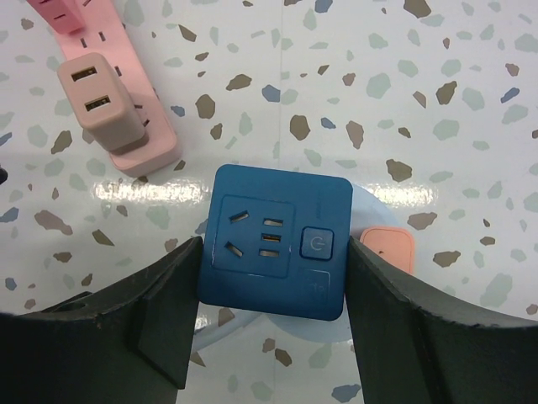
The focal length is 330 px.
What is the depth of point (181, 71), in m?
0.248
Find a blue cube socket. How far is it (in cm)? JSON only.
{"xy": [275, 247], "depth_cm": 13.3}
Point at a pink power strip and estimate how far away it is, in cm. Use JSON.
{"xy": [102, 35], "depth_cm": 22.1}
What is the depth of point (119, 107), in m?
0.169
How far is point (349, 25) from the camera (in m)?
0.248
